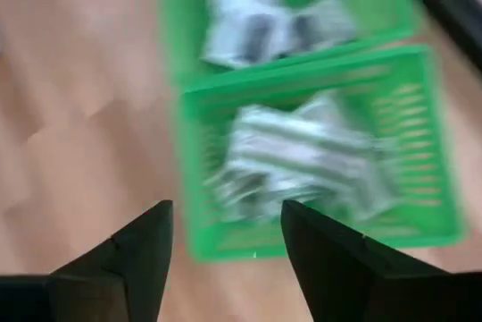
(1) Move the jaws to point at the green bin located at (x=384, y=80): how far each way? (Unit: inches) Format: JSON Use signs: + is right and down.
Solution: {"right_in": 4.3, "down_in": -1.5}
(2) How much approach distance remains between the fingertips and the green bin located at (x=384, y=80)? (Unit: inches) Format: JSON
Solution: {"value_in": 4.0}
